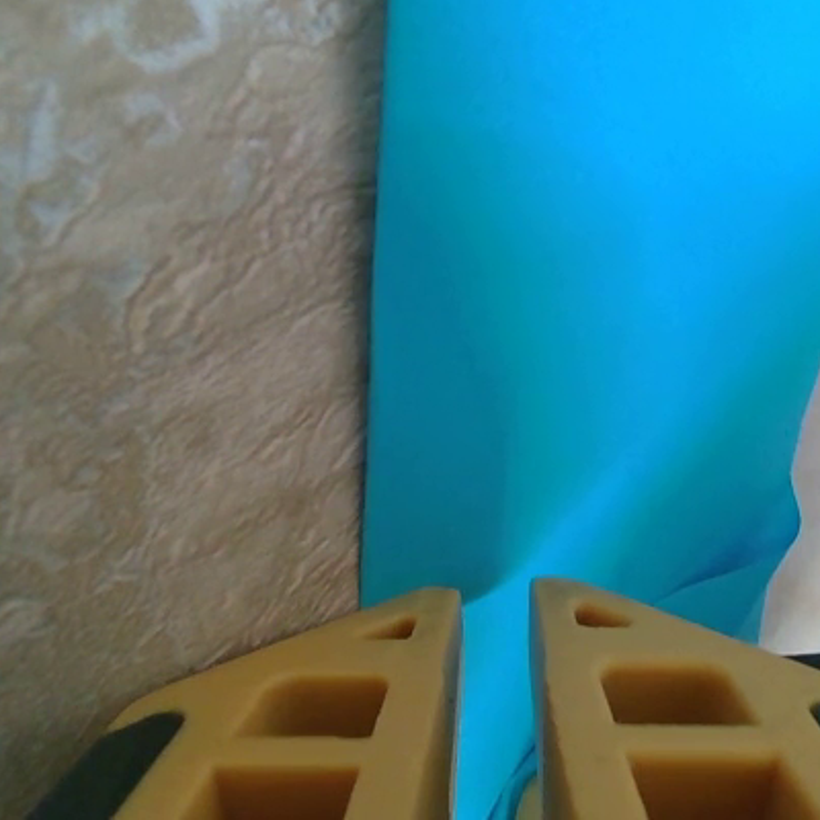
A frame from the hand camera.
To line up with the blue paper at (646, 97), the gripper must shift right.
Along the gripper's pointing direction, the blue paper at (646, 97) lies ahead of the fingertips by 1.9 cm.
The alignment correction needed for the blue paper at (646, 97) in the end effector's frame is 1.7 cm to the right and 5.6 cm up.
